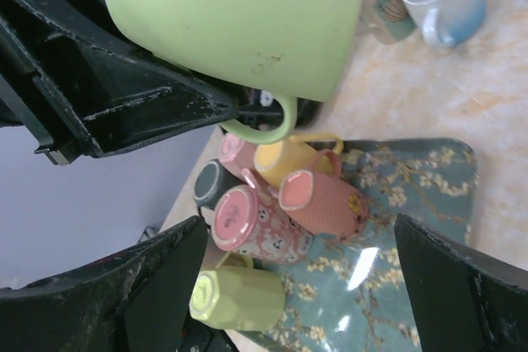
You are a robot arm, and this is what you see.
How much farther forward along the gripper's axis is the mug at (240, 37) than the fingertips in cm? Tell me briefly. About 4.4 cm along the axis.
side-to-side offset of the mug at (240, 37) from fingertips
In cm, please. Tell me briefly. Probably 2.3 cm left.
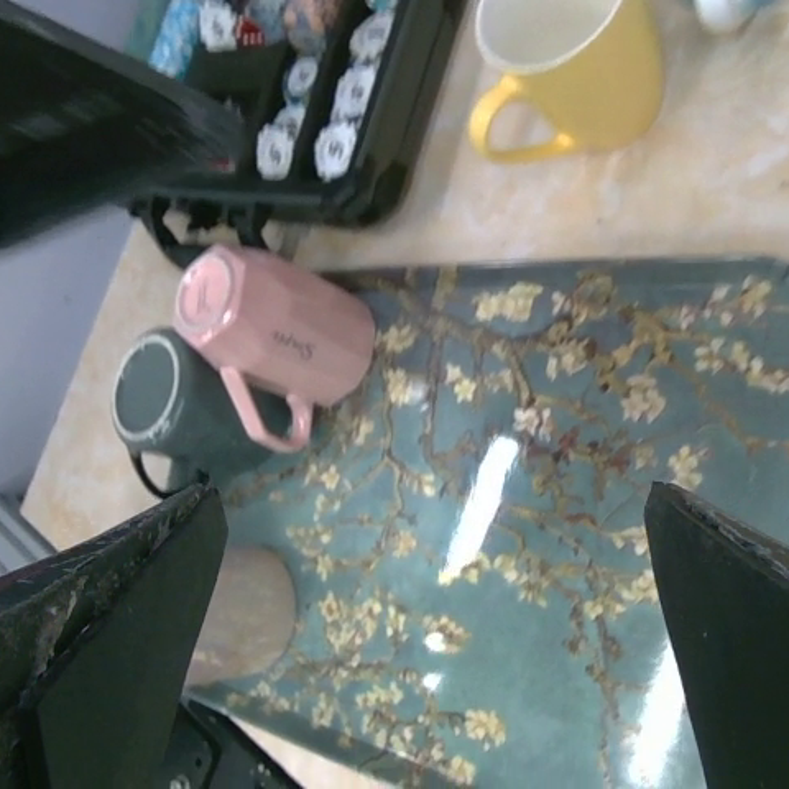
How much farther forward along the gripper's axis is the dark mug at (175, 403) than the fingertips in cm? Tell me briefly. About 20.3 cm along the axis.
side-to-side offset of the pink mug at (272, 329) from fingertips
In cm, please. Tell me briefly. Probably 10.0 cm left.
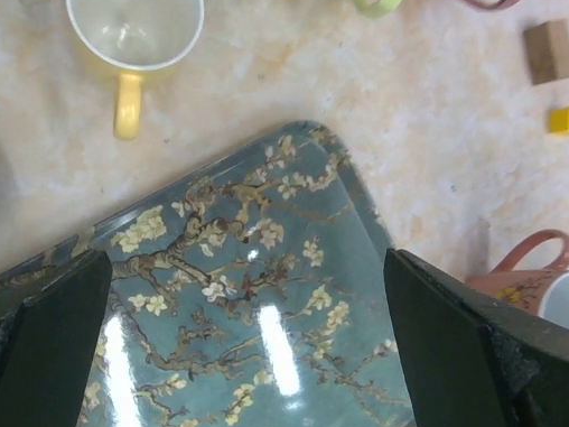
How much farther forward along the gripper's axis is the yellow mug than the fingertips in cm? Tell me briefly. About 25.0 cm along the axis.
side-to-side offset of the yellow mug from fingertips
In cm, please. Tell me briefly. Probably 8.2 cm left.
